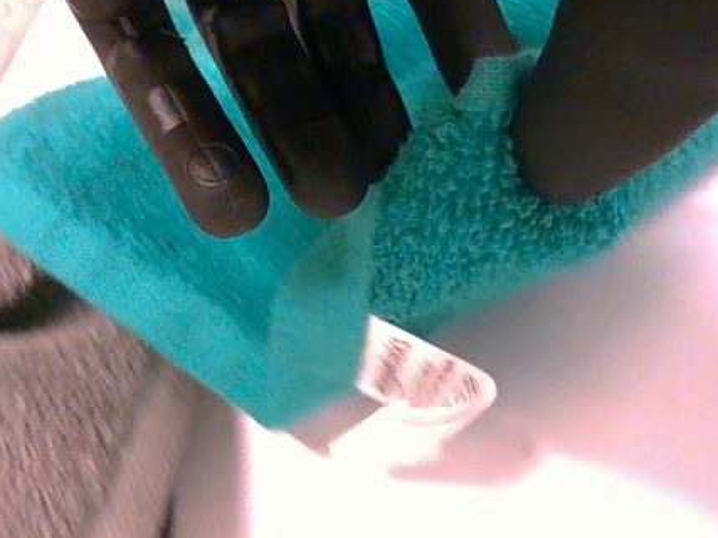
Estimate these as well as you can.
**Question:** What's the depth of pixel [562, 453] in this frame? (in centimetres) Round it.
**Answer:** 19 cm

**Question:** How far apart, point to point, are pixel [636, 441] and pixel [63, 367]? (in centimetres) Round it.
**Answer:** 15 cm

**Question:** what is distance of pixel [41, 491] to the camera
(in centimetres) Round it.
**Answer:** 17 cm

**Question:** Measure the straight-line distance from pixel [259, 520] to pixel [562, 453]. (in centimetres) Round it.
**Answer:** 10 cm

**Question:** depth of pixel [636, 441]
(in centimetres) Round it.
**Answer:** 18 cm

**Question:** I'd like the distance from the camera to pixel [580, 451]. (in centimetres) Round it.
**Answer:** 18 cm

